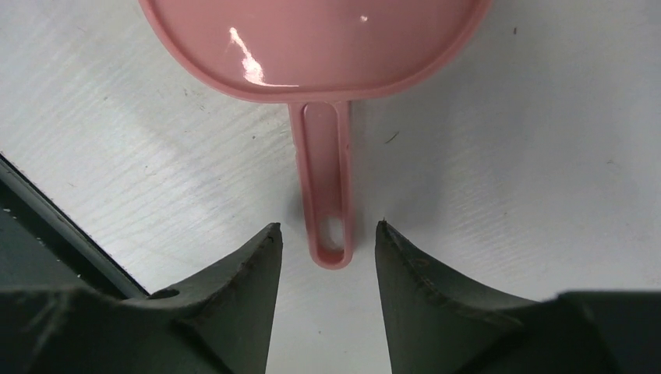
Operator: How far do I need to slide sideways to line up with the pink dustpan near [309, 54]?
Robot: Left: 0.6 centimetres
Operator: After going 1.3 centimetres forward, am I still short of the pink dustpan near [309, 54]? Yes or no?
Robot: Yes
